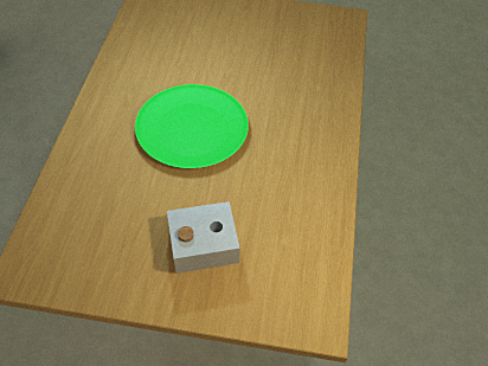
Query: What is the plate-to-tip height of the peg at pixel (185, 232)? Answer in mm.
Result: approx. 10 mm
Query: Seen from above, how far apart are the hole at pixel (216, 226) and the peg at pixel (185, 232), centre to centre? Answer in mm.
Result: approx. 64 mm
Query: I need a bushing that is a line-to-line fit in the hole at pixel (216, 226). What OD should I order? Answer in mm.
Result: approx. 27 mm
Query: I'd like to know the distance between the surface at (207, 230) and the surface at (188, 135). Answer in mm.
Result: approx. 322 mm
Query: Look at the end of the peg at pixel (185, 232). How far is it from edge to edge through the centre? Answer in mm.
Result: approx. 32 mm
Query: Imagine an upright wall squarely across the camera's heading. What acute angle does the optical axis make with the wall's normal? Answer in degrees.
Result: approx. 53 deg
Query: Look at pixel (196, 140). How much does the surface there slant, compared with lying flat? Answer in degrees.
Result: approx. 0 deg
